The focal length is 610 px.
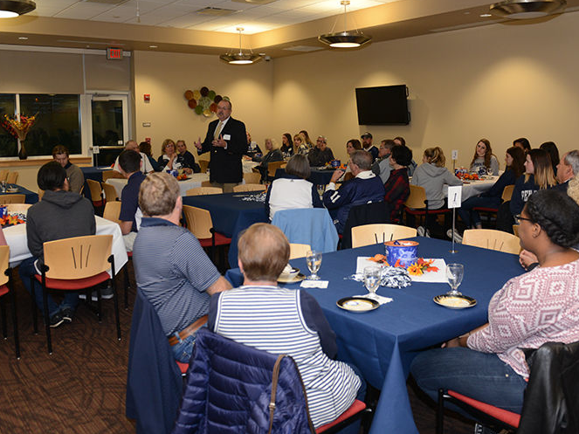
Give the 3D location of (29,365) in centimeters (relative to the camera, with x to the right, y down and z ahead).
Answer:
(-175, 100, 408)

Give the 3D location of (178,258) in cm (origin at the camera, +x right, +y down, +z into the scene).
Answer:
(-51, 19, 279)

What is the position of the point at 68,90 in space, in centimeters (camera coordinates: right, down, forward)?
(-448, -257, 1227)

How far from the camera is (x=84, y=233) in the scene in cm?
460

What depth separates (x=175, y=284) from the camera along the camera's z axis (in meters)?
2.85

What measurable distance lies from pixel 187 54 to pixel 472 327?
11482 mm

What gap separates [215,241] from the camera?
571 centimetres

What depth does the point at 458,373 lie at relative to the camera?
246cm

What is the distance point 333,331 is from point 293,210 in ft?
7.92

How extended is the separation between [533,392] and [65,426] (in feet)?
7.94

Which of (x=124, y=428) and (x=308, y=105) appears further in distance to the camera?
(x=308, y=105)

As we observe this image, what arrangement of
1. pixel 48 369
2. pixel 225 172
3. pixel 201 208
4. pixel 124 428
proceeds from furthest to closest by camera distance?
pixel 225 172
pixel 201 208
pixel 48 369
pixel 124 428

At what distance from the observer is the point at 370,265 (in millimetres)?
3340

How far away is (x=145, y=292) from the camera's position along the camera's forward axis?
2.83m

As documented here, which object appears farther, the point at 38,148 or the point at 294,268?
the point at 38,148

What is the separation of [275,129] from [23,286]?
9171mm

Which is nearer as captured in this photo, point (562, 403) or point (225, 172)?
point (562, 403)

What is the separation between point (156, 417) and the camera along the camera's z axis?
2.60 metres

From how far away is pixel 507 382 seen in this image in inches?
93.1

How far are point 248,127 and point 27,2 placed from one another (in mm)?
9202

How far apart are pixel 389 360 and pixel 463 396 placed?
37cm

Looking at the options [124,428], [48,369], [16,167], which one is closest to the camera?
[124,428]

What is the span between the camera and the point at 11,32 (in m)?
9.76
